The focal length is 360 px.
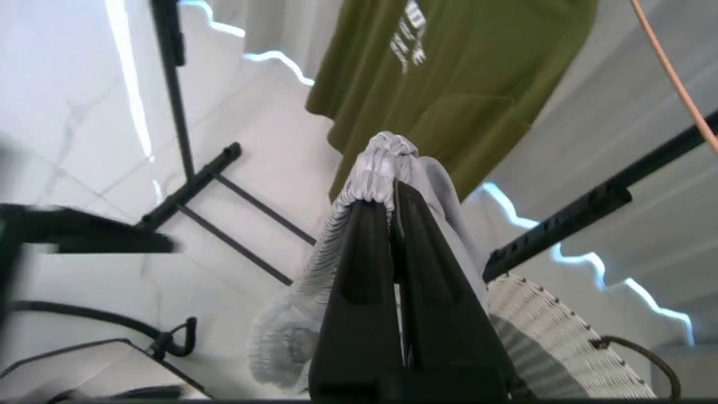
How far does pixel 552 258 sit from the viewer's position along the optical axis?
133.0cm

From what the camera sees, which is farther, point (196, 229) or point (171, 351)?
point (196, 229)

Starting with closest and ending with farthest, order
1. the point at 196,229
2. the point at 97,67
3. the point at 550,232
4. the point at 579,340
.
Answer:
the point at 550,232 → the point at 579,340 → the point at 196,229 → the point at 97,67

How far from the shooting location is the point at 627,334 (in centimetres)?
126.3

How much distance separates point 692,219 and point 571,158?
0.362 meters

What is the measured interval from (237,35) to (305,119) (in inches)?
18.91

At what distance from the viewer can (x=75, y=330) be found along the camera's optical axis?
0.817m

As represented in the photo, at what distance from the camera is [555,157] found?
3.776 ft

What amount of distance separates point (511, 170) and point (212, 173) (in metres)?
0.990

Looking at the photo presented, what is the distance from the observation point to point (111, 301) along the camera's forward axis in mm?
869

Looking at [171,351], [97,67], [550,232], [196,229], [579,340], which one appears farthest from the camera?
[97,67]

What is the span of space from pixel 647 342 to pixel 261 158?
1.485 meters

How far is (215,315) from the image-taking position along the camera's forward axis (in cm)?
91.8

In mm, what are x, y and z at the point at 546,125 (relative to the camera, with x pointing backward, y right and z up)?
(-1079, 566, 229)

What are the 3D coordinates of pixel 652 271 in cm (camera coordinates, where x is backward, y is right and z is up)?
(-122.1, 100.3, -23.5)

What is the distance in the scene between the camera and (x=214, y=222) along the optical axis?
1.042 meters

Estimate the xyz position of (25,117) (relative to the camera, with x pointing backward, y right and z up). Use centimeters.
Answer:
(-103.4, -95.5, 24.3)

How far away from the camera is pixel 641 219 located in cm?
111.3

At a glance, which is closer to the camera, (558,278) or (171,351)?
(171,351)

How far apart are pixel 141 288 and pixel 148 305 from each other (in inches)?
1.88

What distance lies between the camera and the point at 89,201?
0.969 m

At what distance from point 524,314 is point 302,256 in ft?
1.964
